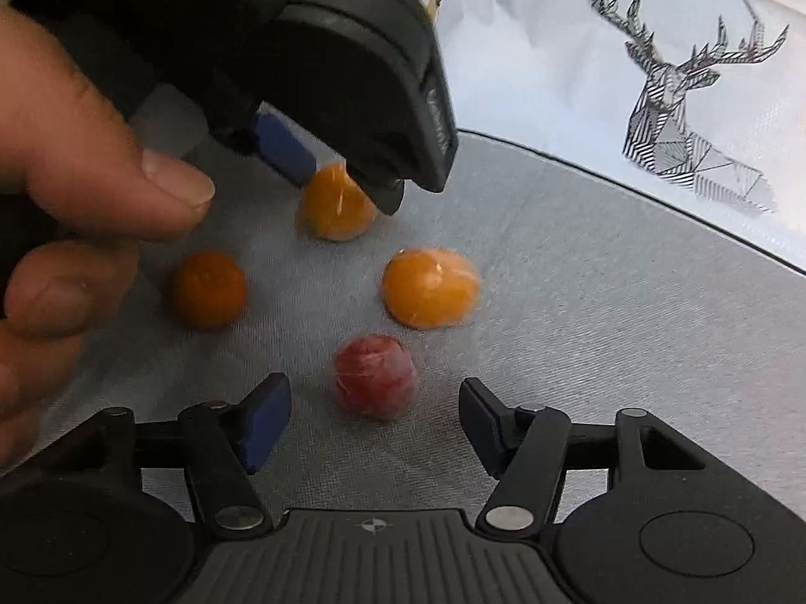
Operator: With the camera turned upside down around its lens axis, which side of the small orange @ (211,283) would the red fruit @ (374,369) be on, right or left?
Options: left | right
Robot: left
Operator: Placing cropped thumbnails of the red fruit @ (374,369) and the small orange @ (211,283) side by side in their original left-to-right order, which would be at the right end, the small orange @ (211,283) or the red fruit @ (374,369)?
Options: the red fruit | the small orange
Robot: the red fruit
